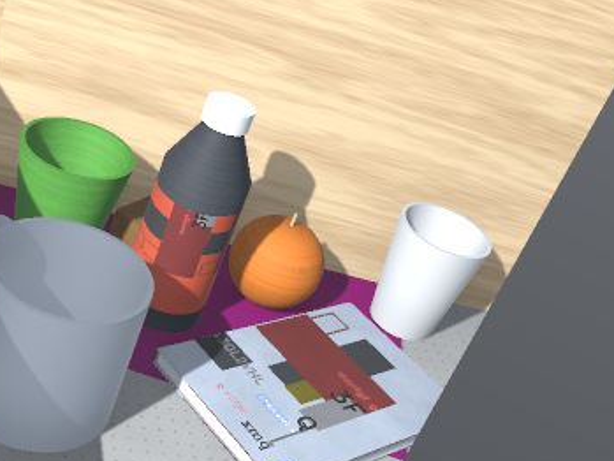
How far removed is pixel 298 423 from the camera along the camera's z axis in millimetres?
636

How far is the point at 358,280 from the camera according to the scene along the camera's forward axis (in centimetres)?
82.2

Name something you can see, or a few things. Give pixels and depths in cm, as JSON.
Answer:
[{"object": "bottle", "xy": [196, 212], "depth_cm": 63.6}, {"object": "cup", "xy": [426, 268], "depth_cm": 73.8}, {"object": "book", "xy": [303, 395], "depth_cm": 66.1}]

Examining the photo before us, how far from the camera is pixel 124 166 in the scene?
701 millimetres

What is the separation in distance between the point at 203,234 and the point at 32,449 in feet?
0.546

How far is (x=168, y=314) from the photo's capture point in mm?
674

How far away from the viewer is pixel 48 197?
661mm

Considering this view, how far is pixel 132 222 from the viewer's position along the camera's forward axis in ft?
2.365

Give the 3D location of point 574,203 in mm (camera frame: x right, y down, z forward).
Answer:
(91, -9, 372)

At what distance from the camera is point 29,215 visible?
67.6 cm

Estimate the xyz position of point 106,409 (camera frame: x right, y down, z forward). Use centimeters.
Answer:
(-10.9, 9.7, 57.2)

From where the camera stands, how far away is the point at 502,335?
1.309 feet
